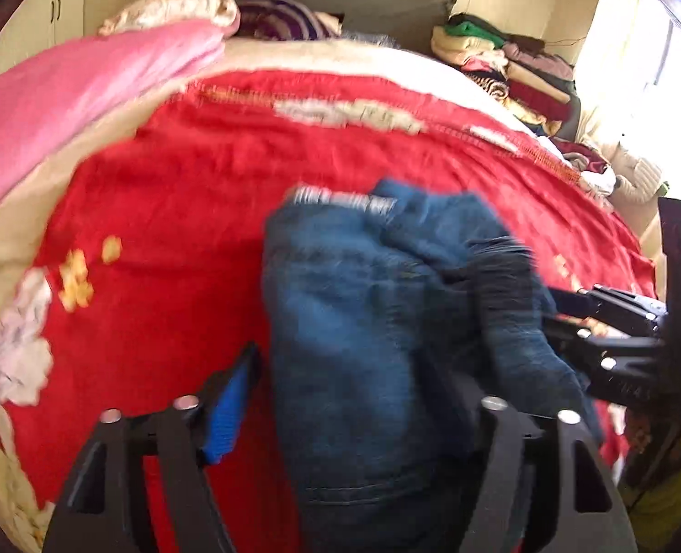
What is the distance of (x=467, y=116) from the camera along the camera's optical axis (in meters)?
0.45

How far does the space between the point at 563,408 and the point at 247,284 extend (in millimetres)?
162

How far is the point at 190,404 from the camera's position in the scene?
7.1cm

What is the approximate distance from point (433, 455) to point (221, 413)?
6.9 centimetres

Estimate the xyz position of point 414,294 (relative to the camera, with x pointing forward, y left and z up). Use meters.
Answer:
(0.117, -0.032, -0.008)

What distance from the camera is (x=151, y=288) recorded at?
136 mm

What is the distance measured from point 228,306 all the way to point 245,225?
0.189 ft

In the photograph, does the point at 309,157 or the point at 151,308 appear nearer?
the point at 151,308

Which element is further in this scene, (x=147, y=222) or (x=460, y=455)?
(x=147, y=222)

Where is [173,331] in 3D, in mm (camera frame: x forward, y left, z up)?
(125, 87, -28)

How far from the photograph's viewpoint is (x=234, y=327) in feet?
0.44

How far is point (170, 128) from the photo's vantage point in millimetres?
220

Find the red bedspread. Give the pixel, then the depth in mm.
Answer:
[168,213], 165 mm

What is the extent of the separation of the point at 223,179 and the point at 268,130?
0.09 meters

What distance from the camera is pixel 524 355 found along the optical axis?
0.09m

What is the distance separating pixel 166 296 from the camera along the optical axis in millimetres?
135

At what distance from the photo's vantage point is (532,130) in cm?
123.2

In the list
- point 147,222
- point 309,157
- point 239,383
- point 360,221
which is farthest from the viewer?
point 309,157
